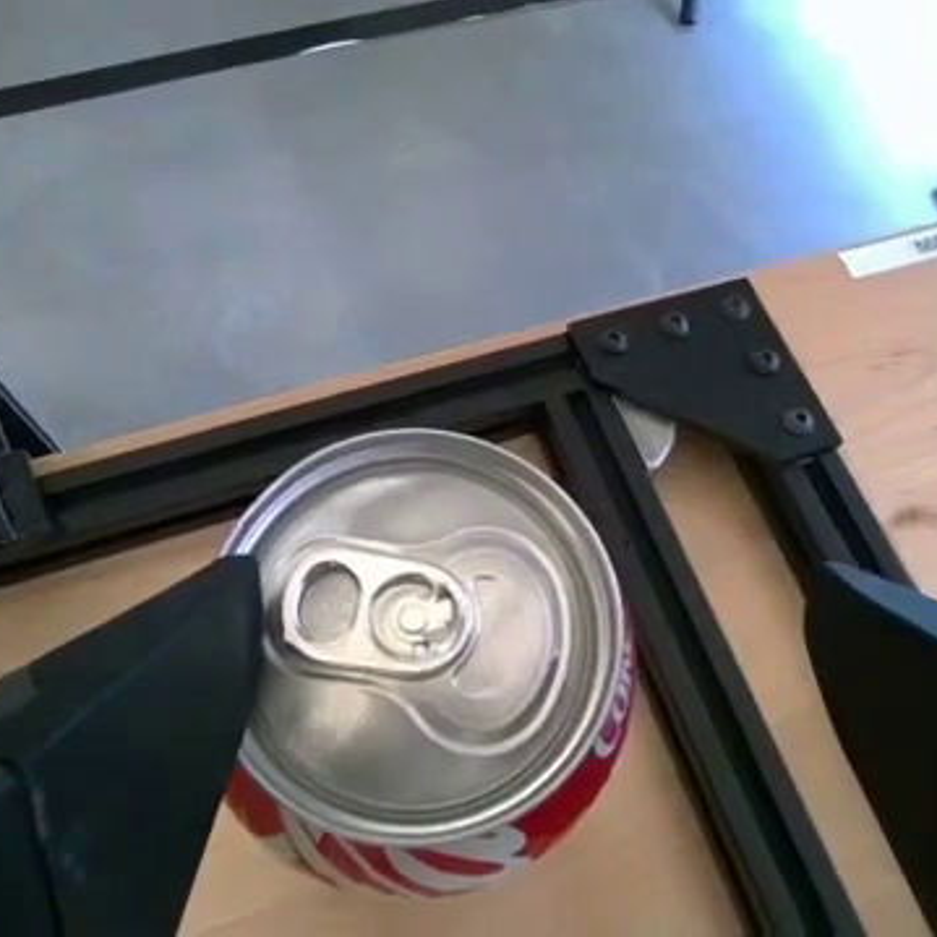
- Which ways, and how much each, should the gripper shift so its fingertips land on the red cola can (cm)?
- left: 1.2 cm, then down: 0.7 cm, then back: 0.7 cm
